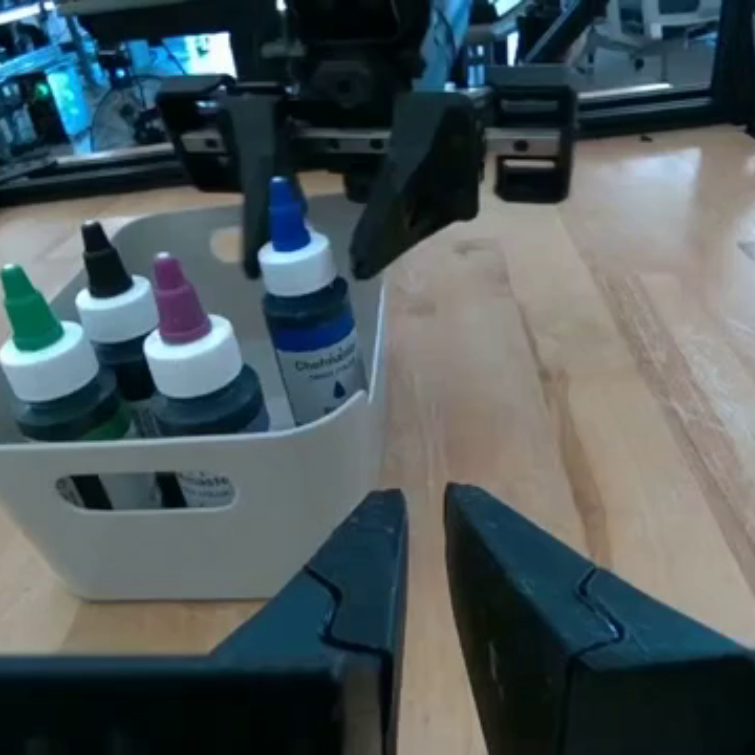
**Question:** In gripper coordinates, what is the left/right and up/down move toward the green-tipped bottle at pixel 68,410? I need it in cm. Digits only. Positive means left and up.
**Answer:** +10.3, -2.6

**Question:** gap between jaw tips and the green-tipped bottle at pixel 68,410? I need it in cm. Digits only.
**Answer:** 14.9

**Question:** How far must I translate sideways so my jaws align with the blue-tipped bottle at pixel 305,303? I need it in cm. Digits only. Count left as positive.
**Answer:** +3.0

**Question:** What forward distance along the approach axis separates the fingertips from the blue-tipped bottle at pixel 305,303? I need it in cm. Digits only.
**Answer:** 15.4

